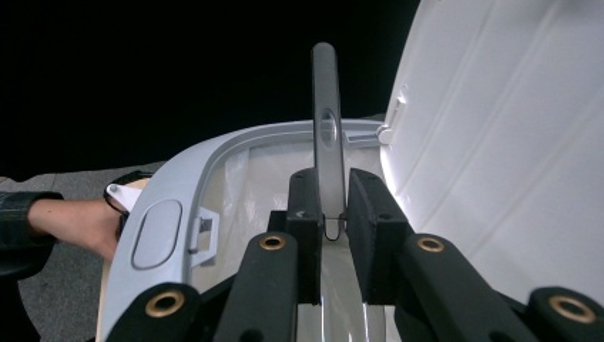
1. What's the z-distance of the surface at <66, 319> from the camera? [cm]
approximately 101.8 cm
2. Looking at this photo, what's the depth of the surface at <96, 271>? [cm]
approximately 114.5 cm
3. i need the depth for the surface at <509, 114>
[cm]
approximately 12.9 cm
